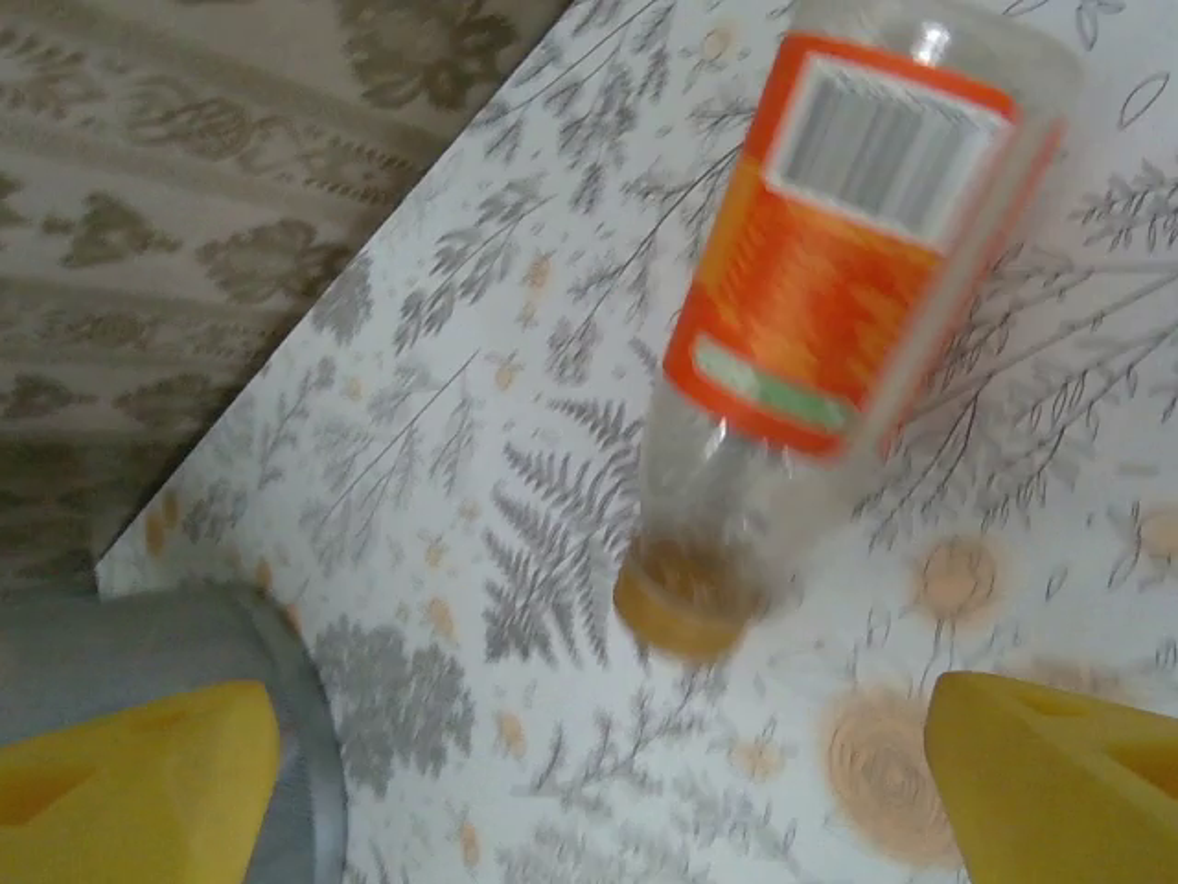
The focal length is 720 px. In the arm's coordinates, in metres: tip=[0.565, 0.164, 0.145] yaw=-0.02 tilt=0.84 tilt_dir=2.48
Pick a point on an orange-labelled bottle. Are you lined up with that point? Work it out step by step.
Orange-labelled bottle: pixel (847, 277)
Going straight down, the gripper lands at: (916, 581)
Error right in the picture ≈ 0.009 m, ignoring height (the point only appears left of the landing spot because of the viewpoint)
Error up in the picture ≈ 0.067 m
Picture right, in the arm's axes = (cos(yaw), sin(yaw)) = (cos(-0.02), sin(-0.02)) = (1.000, -0.020)
Picture up, in the arm's axes = (-sin(yaw), cos(yaw)) = (0.020, 1.000)
Move = error right × picture right + error up × picture up = 0.009 × (1.000, -0.020) + 0.067 × (0.020, 1.000) = (0.010, 0.067) m
New position = tip + move = (0.565, 0.164) + (0.010, 0.067) = (0.575, 0.231) m
Length of the move = √(0.010² + 0.067²) = 0.068 m
Lined up (within 0.02 m)? 0.068 ≥ 0.02, so no
